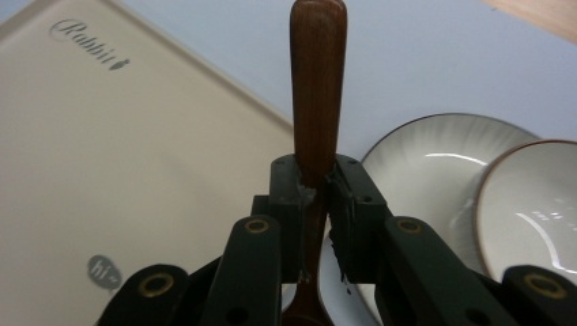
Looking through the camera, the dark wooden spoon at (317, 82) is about 83 millimeters away.
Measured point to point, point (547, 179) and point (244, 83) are 241 millimeters apart.
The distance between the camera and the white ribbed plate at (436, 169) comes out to 237 millimeters.
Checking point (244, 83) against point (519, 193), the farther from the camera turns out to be point (244, 83).
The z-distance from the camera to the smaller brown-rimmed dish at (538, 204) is 196 millimeters.
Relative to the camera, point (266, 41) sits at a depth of 295 millimeters.
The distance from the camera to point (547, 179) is 185 millimeters.
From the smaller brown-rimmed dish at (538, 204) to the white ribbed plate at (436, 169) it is 67 millimeters.
